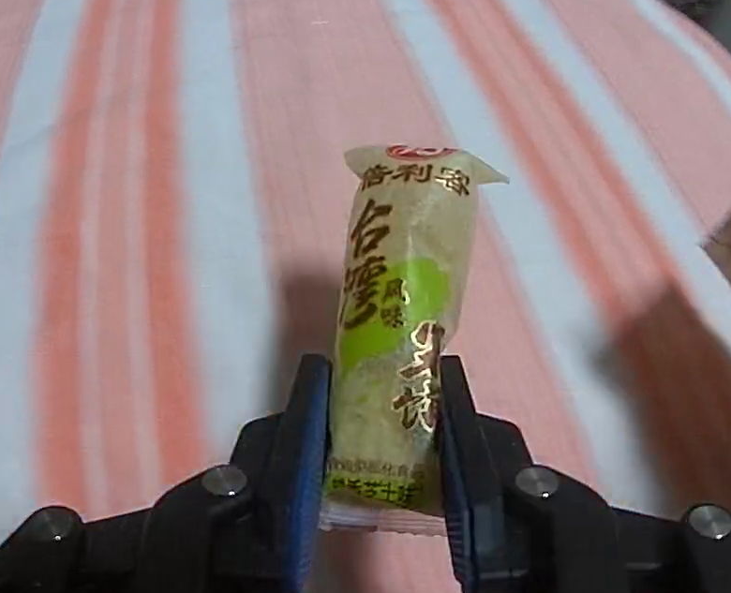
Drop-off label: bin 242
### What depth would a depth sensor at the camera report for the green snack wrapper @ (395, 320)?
116 millimetres

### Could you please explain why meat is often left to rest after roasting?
Resting helps the meat hold on to its juices when it is sliced.

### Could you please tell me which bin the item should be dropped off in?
The item should go in bin 242.

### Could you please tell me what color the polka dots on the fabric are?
It has stripes, not polka dots.

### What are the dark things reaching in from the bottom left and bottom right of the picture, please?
The gripper's two fingers.

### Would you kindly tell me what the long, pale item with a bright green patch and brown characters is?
It appears to be an individually wrapped snack in a plastic wrapper.

